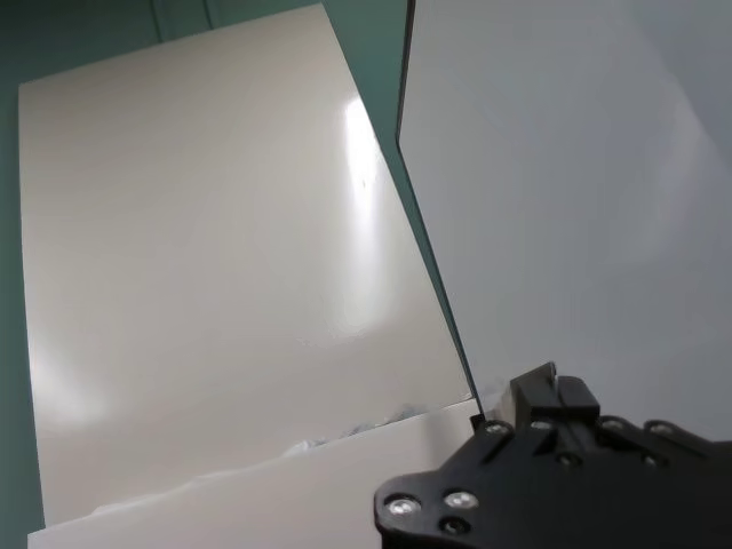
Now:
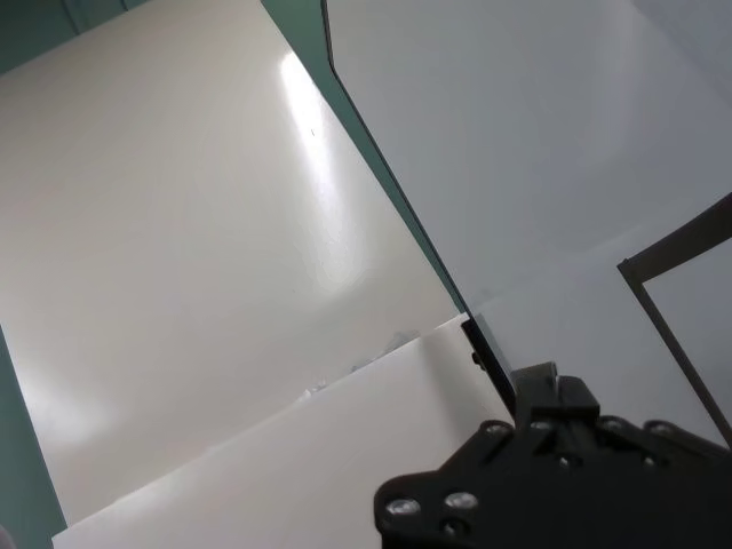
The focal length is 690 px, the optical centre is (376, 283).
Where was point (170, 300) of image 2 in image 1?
[192, 319]
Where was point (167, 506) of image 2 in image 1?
[144, 528]
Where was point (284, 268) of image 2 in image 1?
[308, 311]
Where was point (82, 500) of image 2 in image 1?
[63, 500]
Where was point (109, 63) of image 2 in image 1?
[183, 77]
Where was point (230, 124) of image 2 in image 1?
[286, 159]
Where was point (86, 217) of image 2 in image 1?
[129, 221]
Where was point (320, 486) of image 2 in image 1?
[299, 543]
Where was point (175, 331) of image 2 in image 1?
[190, 351]
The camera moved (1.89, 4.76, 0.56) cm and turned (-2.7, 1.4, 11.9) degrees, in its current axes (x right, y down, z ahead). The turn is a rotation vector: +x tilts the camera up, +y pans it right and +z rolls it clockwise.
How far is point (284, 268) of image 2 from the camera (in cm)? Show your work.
Match in image 1: (308, 311)
Lens distortion: small
Corrected for the turn = (308, 311) rotated by (2.7, -1.4, -11.9) degrees = (295, 294)
Disparity in y = 294 - 268 = 26 px
Pixels from centre = 294 - 283 = 11 px
Depth = (focal length * move down - pixels from centre * move ahead) / disparity = (690 * 4.76 - 11 * 0.56) / 26 = (3284.4 - 6.16) / 26 = 3278.24 / 26 = 126.1 cm
